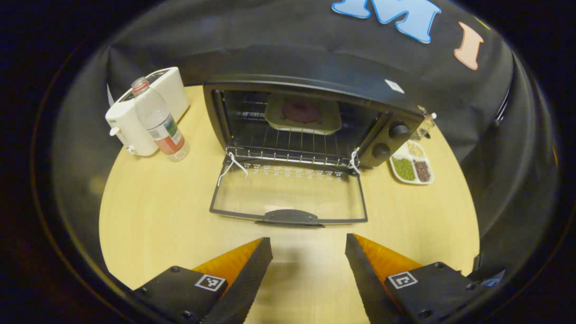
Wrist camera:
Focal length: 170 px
Q1. How far into the scene is the electric oven seen at <309, 122>, counting from the camera? Roughly is fine.
A1. 34 centimeters.

Q2. Depth to the dark handle seen at <288, 217>, please. Roughly is fine.
A2. 25 centimeters.

Q3. What distance separates the surface at <255, 67> from the camera? Roughly is fine.
A3. 20 centimeters.

